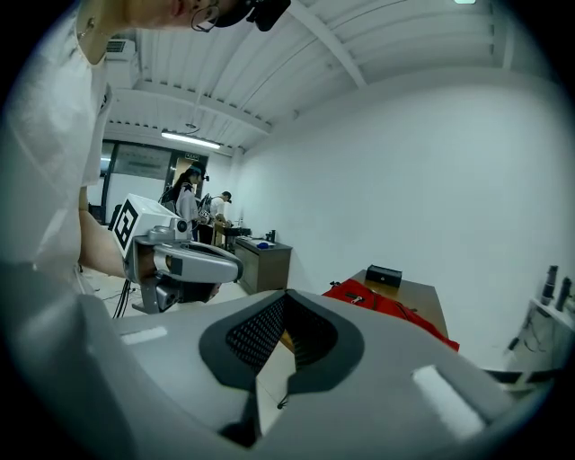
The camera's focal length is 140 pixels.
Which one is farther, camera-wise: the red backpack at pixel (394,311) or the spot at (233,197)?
spot at (233,197)
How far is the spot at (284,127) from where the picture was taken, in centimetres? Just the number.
194.1
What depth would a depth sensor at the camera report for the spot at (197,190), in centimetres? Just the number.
304.6
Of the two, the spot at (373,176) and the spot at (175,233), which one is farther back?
spot at (373,176)
